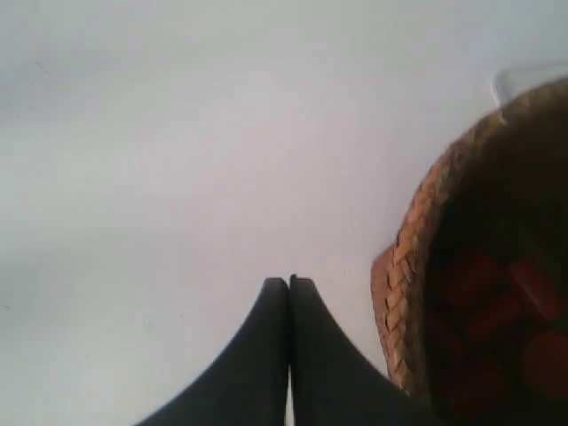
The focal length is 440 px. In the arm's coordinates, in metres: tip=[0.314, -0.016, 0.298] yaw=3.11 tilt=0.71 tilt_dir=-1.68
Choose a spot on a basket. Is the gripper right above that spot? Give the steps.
Basket: at (488, 212)
Spot straight below the gripper: (261, 340)
Offset right in the picture ≈ 0.201 m
Offset up in the picture ≈ 0.109 m
Picture right, in the arm's axes = (cos(yaw), sin(yaw)) = (cos(3.11), sin(3.11)) = (-1.000, 0.032)
Picture up, in the arm's axes = (-sin(yaw), cos(yaw)) = (-0.032, -1.000)
Move = offset right × picture right + offset up × picture up = 0.201 × (-1.000, 0.032) + 0.109 × (-0.032, -1.000) = (-0.204, -0.103) m
New position = tip + move = (0.314, -0.016) + (-0.204, -0.103) = (0.110, -0.119) m
Distance to move = √((-0.204)² + (-0.103)²) = 0.229 m
Lined up (within 0.02 m)? 0.229 ≥ 0.02, so no
